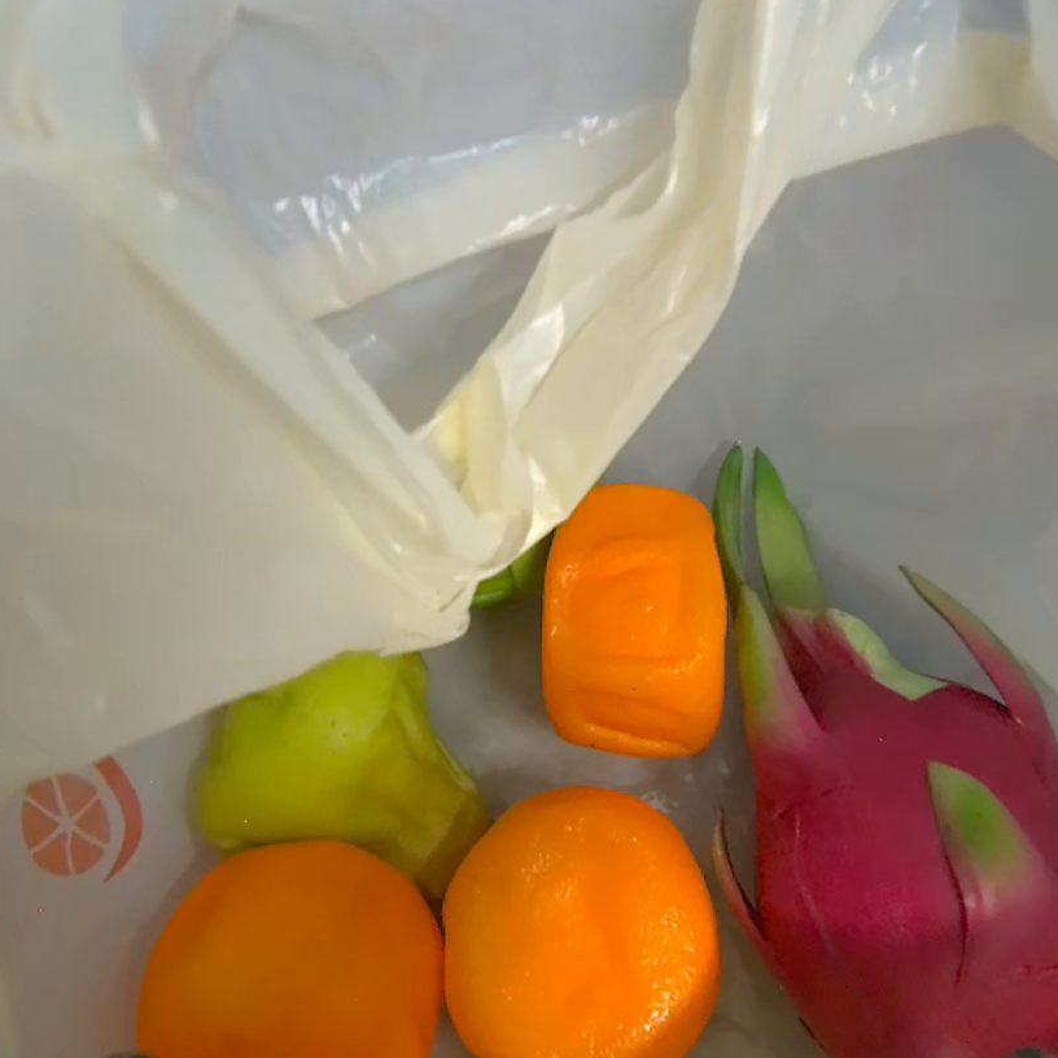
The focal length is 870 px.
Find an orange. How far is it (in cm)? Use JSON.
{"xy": [576, 909], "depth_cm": 22.0}
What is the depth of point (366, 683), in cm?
23.4
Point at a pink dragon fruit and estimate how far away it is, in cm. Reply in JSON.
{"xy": [913, 916], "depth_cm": 19.0}
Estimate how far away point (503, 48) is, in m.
0.124
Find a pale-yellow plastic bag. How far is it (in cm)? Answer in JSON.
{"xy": [446, 180], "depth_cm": 13.4}
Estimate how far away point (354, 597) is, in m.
0.120
